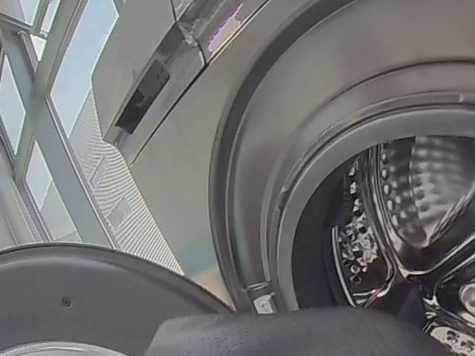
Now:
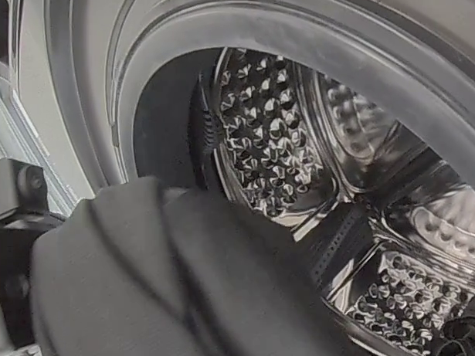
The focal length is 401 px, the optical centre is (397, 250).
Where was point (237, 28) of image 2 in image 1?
[468, 123]
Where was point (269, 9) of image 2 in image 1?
out of view
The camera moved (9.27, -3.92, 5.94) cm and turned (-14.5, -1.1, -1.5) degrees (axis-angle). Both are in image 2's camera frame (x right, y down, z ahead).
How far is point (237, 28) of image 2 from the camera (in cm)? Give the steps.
Match in image 1: (468, 123)
Lens distortion: too large to triangulate
Estimated depth ≈ 11.3 cm
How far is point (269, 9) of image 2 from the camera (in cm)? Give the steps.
Match in image 1: out of view, so can't triangulate
Estimated depth ≈ 10.4 cm
